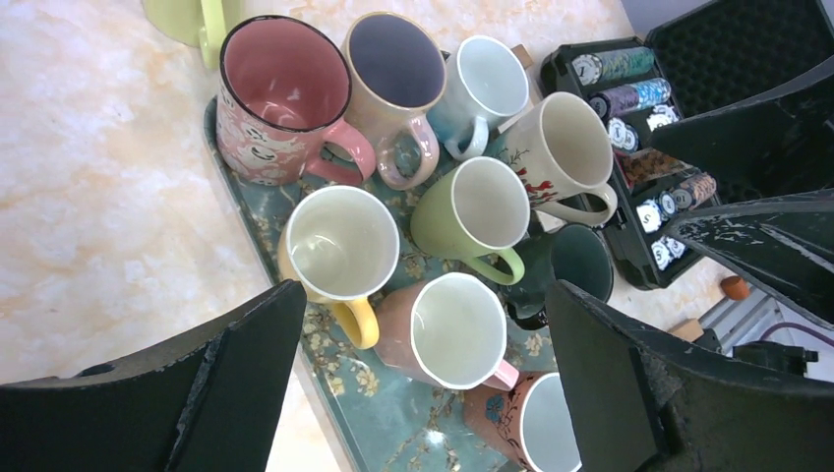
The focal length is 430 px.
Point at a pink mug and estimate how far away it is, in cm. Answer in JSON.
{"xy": [442, 320], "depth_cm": 35.9}
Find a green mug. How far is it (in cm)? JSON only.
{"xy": [488, 206], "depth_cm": 39.4}
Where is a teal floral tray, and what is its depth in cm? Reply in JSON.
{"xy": [397, 417], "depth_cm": 38.8}
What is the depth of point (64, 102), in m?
0.326
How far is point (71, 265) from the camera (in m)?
0.306
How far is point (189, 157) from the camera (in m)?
0.358
